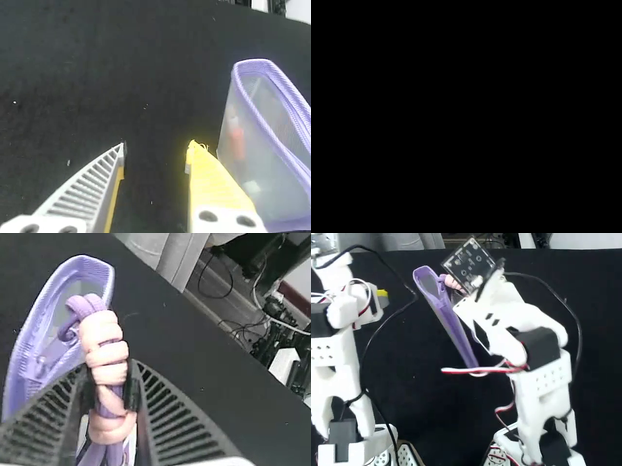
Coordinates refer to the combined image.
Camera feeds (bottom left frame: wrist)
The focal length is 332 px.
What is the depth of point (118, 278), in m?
0.466
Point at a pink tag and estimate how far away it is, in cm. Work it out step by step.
Pixel: (106, 350)
Edges: (100, 311), (114, 442)
Size in pixels = √((114 - 100)² + (442 - 311)²) = 132 px
Physical size ≈ 5.3 cm
Distance from the camera = focal length · physical size / size in pixels = 332 · 5.3 / 132 = 13.3 cm
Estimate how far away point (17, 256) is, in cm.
43.0
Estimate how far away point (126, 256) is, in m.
0.490
